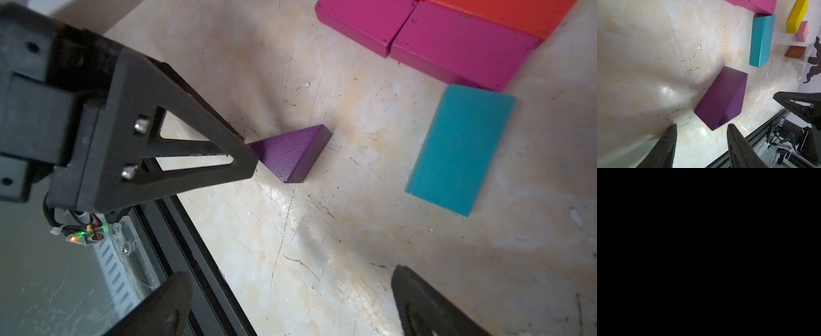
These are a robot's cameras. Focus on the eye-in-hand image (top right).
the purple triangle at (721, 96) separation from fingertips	3.5 cm
